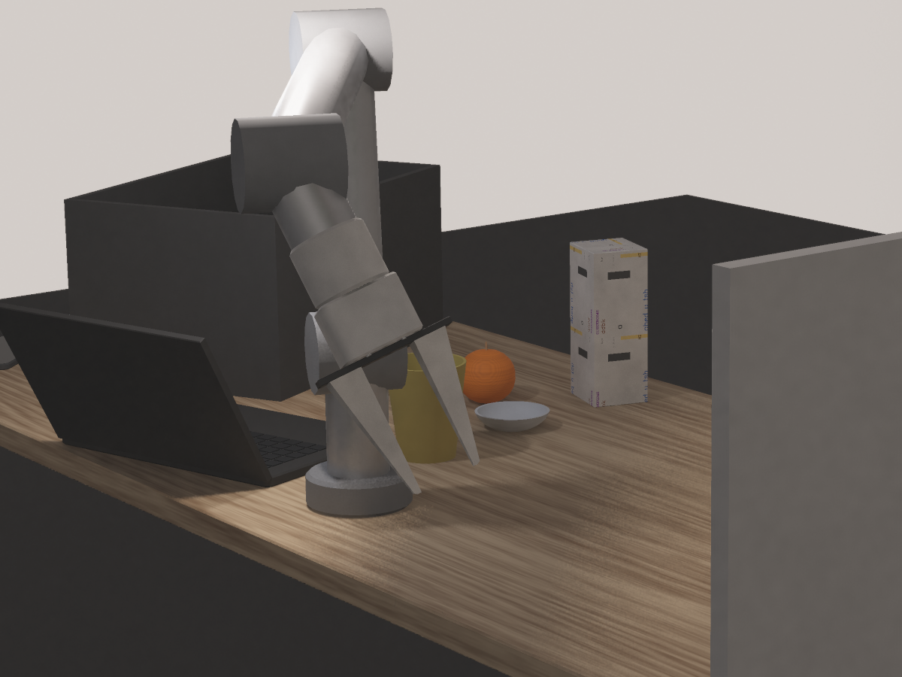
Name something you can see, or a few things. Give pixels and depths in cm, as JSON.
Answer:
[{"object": "bowl", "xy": [512, 415], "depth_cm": 305.8}, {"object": "laptop", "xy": [154, 399], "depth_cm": 282.2}]

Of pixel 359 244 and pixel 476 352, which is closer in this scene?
pixel 359 244

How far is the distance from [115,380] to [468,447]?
629mm

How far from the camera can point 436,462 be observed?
9.493ft

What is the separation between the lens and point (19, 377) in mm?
3305

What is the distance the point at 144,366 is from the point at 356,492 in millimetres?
273

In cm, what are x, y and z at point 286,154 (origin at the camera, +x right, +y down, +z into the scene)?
(-14.1, -15.7, 230.5)

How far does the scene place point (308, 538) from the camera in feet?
8.652

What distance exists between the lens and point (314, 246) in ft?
7.575

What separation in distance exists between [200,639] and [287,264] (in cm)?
202.3

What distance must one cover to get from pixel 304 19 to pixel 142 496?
54.6 centimetres

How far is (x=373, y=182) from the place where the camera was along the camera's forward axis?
8.794 feet

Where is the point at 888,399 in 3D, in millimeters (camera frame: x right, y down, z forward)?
(345, 48, 2127)

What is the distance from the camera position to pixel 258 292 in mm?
3147

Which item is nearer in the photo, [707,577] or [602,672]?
[602,672]

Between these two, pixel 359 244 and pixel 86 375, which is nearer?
pixel 359 244

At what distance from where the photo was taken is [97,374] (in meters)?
2.852

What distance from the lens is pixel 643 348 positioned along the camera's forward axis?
311.6 centimetres
